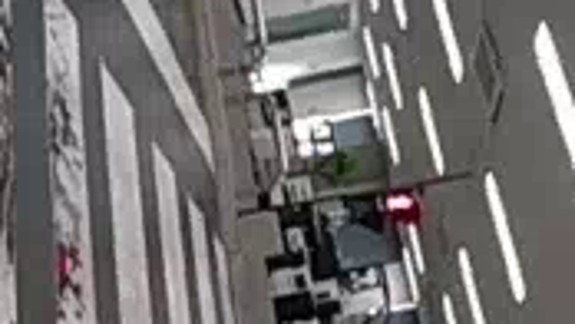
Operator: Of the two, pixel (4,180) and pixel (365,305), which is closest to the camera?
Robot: pixel (4,180)
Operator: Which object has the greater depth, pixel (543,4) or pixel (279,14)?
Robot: pixel (279,14)
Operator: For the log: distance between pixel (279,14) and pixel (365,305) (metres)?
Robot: 2.90
